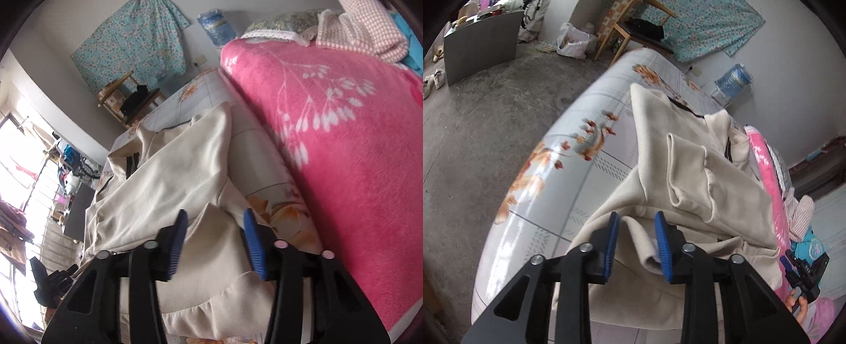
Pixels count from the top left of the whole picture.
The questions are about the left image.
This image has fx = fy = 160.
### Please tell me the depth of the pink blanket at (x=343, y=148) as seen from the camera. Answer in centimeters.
around 11.7cm

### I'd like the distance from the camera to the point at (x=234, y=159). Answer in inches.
around 7.9in

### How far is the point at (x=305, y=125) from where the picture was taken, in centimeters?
around 16.3cm

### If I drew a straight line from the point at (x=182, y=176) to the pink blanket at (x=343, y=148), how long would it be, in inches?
around 8.1in

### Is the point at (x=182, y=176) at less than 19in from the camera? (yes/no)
yes

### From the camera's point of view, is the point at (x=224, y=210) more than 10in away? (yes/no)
no

